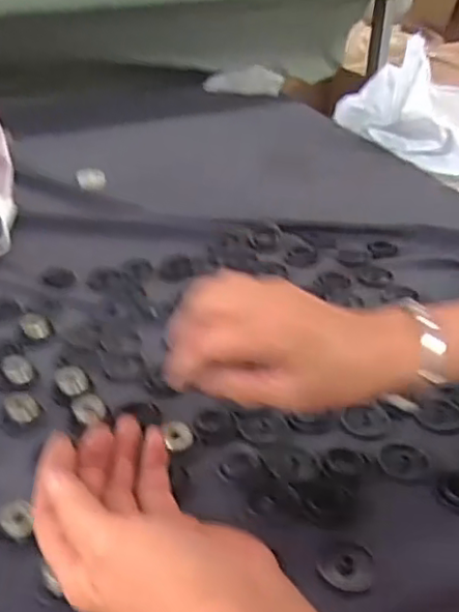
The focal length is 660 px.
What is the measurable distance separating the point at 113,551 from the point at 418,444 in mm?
265

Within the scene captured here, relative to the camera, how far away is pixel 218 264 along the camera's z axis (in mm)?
673

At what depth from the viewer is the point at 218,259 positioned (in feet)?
2.201

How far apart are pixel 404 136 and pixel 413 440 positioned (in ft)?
1.913

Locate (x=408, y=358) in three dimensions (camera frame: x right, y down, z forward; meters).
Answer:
(0.099, 0.030, 0.375)

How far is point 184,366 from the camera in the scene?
374 mm

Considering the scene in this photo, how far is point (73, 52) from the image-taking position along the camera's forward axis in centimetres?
107.5

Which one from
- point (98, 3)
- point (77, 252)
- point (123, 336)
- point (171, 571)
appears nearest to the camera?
point (171, 571)

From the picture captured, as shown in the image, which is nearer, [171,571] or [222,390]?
[171,571]

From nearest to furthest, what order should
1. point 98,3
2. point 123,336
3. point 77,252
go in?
point 123,336 < point 77,252 < point 98,3

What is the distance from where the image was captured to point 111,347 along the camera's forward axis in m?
0.542

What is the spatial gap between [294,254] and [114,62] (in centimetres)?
60.6

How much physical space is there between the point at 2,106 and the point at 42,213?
0.490 meters

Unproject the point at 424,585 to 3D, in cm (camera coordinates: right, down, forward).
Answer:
(11.0, 15.8, 36.9)

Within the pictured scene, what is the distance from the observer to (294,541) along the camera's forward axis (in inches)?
15.12

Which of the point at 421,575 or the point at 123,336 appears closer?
the point at 421,575

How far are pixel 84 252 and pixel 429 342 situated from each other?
1.427 feet

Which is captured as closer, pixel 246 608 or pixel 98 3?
pixel 246 608

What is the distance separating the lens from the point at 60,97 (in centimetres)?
115.4

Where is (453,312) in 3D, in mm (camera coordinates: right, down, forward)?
(130, 4, 397)

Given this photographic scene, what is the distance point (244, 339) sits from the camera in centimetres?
35.5

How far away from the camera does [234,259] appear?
673 millimetres

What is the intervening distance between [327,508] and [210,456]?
0.282ft
